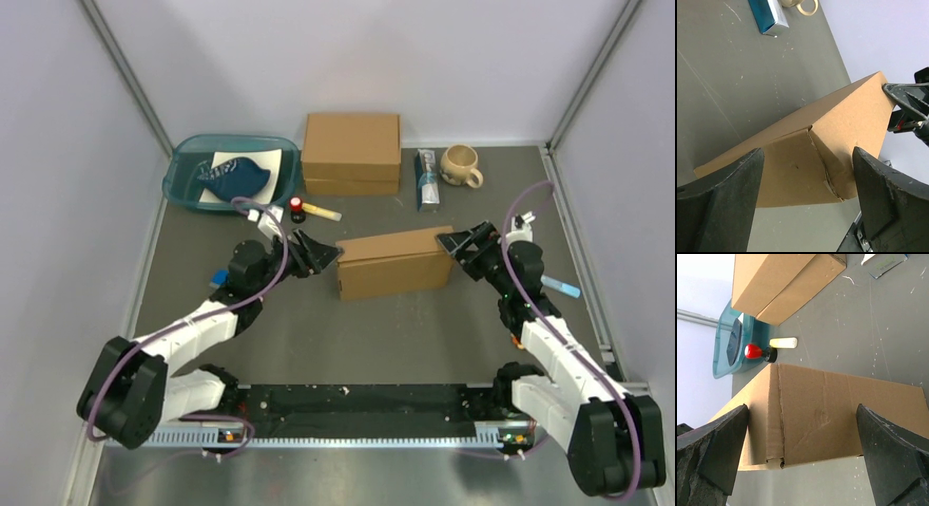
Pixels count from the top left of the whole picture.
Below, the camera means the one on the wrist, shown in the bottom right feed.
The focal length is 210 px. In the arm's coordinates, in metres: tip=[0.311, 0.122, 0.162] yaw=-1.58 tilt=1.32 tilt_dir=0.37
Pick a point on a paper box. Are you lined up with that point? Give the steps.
Paper box: at (850, 412)
Where the gripper would land if lowered vertically: (803, 409)
Gap right in the picture ≈ 0.018 m
Gap up in the picture ≈ -0.002 m
Picture right, in the arm's axes = (cos(yaw), sin(yaw)) = (cos(-1.58), sin(-1.58)) = (-0.009, -1.000)
Picture up, in the arm's axes = (-sin(yaw), cos(yaw)) = (1.000, -0.009)
Move = gap right * picture right + gap up * picture up = 0.018 * (-0.009, -1.000) + (-0.002) * (1.000, -0.009) = (-0.002, -0.018) m
Target = tip + move = (0.311, 0.122) + (-0.002, -0.018) = (0.309, 0.104) m
Distance to move = sqrt((-0.002)^2 + (-0.018)^2) = 0.018 m
Lined up (within 0.02 m)? 0.018 < 0.02, so yes
